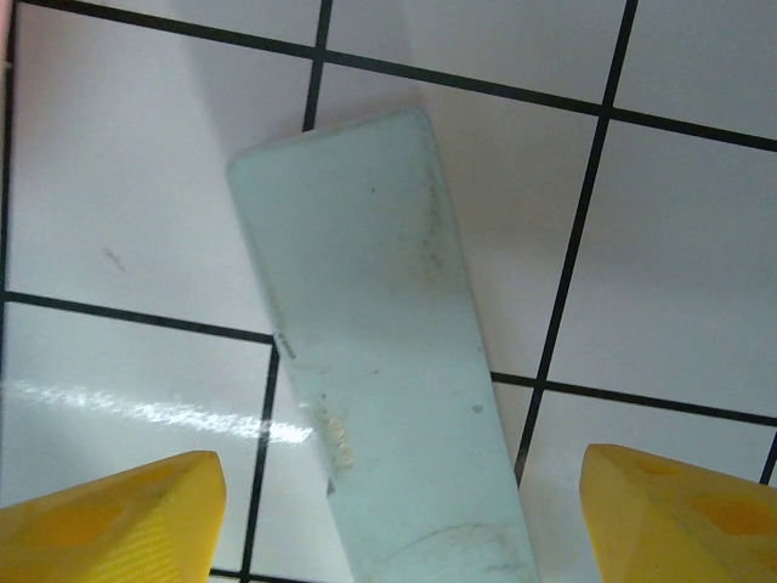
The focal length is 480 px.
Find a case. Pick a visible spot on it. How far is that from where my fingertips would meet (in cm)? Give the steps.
Where the fingertips would meet: at (398, 473), depth ≈ 9.3 cm
Case: at (378, 341), depth ≈ 15.2 cm
Forward = object depth − fingertip depth = 15.2 − 9.3 = 5.9 cm
Right of the fingertips ≈ -0.5 cm
Down from the fingertips ≈ -2.0 cm
Distance = √(forward² + right² + down²) = √(5.9² + (-0.5)² + (-2.0)²) = 6.2 cm
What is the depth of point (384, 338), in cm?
15.1
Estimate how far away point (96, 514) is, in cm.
7.0
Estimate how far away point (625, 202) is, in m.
0.170
